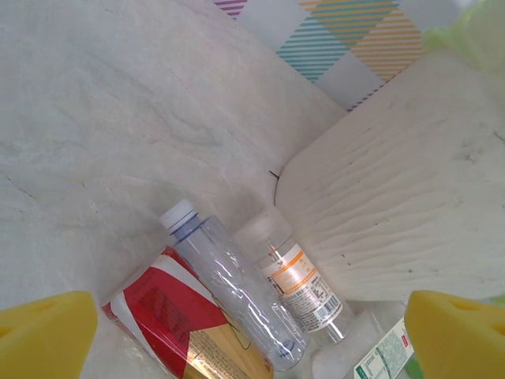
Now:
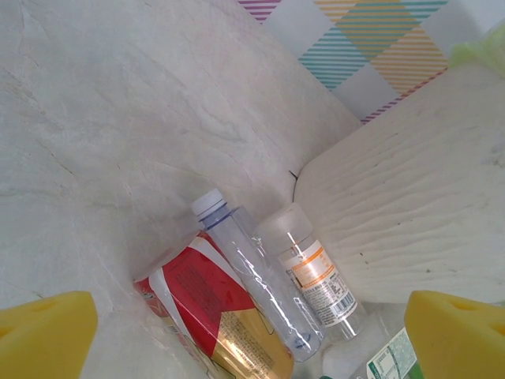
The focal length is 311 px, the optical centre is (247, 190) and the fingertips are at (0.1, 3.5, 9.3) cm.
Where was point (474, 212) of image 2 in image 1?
[449, 210]
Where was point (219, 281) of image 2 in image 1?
[187, 299]
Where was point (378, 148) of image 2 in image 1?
[352, 144]
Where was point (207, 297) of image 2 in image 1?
[174, 317]
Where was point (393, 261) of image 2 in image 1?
[375, 262]
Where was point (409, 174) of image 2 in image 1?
[383, 171]
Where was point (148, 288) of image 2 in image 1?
[111, 313]
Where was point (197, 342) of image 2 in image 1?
[165, 364]
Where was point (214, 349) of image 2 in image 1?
[184, 371]
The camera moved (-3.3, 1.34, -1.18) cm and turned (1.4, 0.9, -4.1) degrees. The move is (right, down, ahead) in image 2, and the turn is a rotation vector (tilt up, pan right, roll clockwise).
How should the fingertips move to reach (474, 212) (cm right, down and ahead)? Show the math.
Match in image 1: (449, 210)
Lens distortion: small
Without the rotation = (449, 210) rotated by (-1.4, -0.9, 4.1) degrees = (440, 232)
Shift in x = 440 - 474 = -34 px
Pixels from centre = 440 - 247 = 193 px
Depth = (focal length * move right - pixels from centre * move ahead) / shift = (311 * (-3.3) - 193 * (-1.18)) / (-34) = (-1026.3 - (-227.74)) / (-34) = -798.56 / (-34) = 23.5 cm
Right of the camera ≈ 17.4 cm
Down from the camera ≈ 1.7 cm
From the fingertips = (right, down, depth) - fingertips = (17.4, 1.7, 23.5) - (0.1, 3.5, 9.3) = (17.3, -1.8, 14.2) cm
Would closing now pinch that exact spot? no
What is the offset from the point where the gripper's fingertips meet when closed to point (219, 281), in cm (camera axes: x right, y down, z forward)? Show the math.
Match in image 1: (187, 299)
Lens distortion: small
Without the rotation = (187, 299) rotated by (-1.4, -0.9, 4.1) degrees = (173, 303)
Shift in x = 173 - 219 = -46 px
Pixels from centre = 173 - 247 = -74 px
Depth = (focal length * move right - pixels from centre * move ahead) / shift = (311 * (-3.3) - (-74) * (-1.18)) / (-46) = (-1026.3 - 87.32) / (-46) = -1113.62 / (-46) = 24.2 cm
Right of the camera = (x - centre x) * depth / focal length = (219 - 247) * 24.2 / 311 = -2.2 cm
Down from the camera = (y - centre y) * depth / focal length = (281 - 190) * 24.2 / 311 = 7.1 cm
From the fingertips = (right, down, depth) - fingertips = (-2.2, 7.1, 24.2) - (0.1, 3.5, 9.3) = (-2.3, 3.6, 14.9) cm
Would closing now pinch that exact spot? no
